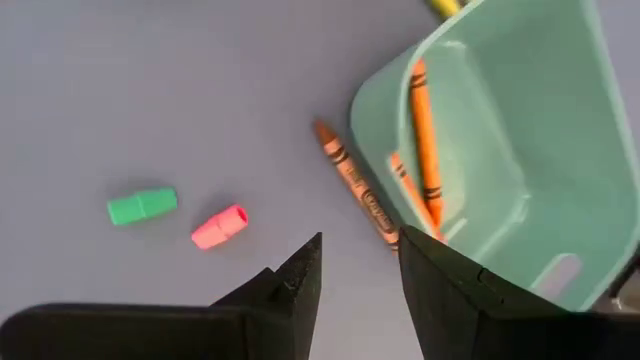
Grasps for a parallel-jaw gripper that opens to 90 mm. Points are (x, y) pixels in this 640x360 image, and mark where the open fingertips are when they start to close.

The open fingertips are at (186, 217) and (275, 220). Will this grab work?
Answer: No

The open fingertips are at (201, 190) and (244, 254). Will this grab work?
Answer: Yes

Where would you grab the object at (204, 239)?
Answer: [[197, 188], [242, 259]]

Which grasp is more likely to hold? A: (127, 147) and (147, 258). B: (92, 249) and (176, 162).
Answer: A

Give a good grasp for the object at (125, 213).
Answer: [[132, 165], [150, 240]]

